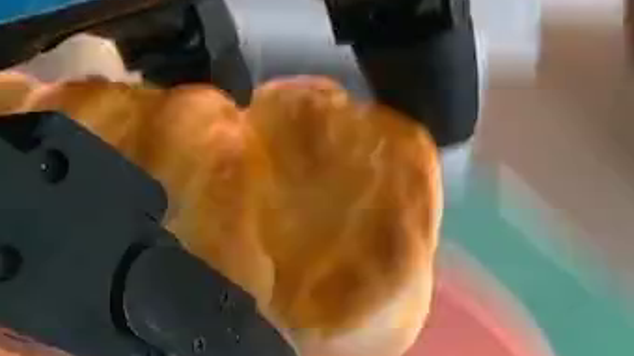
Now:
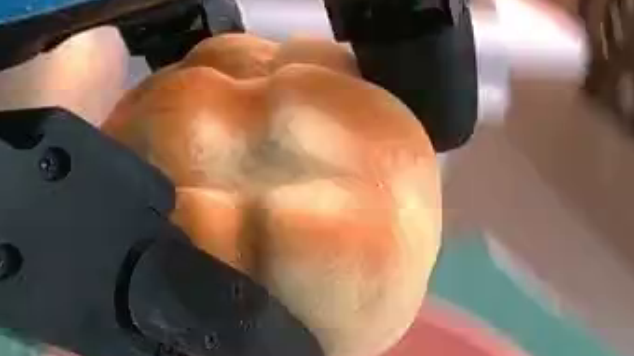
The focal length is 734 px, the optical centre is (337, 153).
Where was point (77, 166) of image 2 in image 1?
on the gripper
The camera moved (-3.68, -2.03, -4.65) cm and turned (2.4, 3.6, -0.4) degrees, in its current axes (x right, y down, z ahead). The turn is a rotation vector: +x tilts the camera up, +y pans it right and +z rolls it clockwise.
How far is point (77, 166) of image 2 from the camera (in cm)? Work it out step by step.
Match in image 1: it moves with the camera, so can't triangulate
Depth ≈ 8.4 cm
